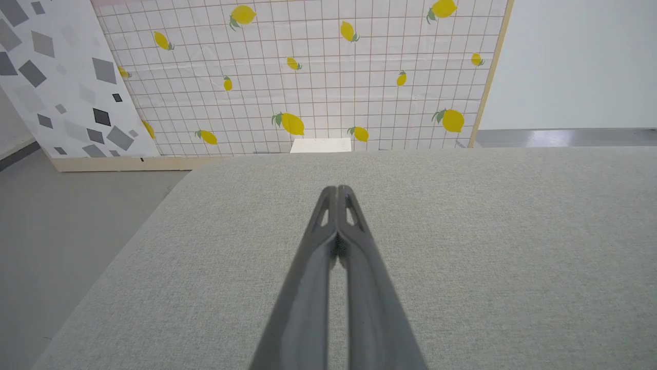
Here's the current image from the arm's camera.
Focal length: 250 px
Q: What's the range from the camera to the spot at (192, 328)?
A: In this image, the depth of the spot at (192, 328) is roughly 216 millimeters.
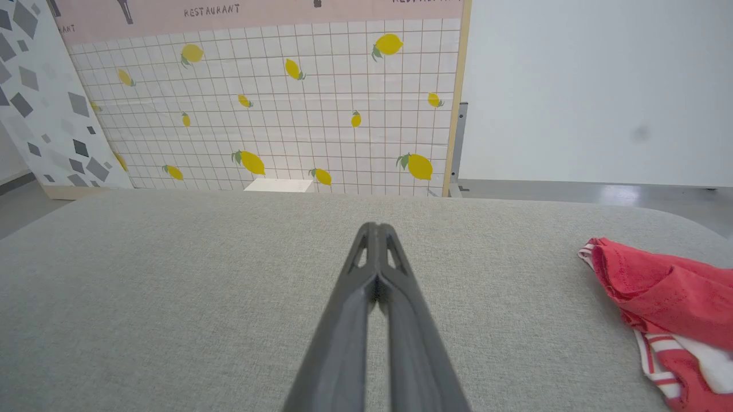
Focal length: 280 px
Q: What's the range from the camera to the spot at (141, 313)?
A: In this image, the depth of the spot at (141, 313) is roughly 255 millimeters.
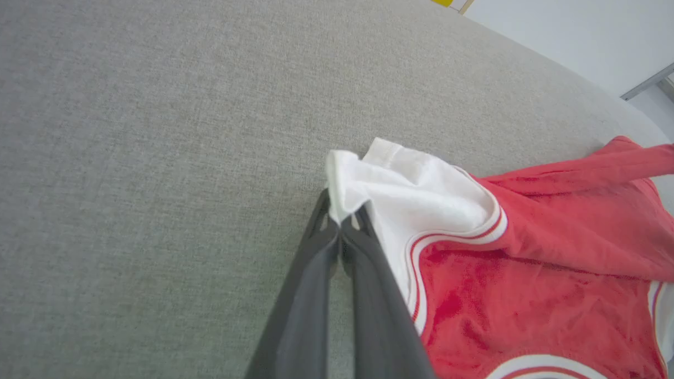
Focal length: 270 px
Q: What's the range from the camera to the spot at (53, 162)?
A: In this image, the depth of the spot at (53, 162) is roughly 125 millimeters.
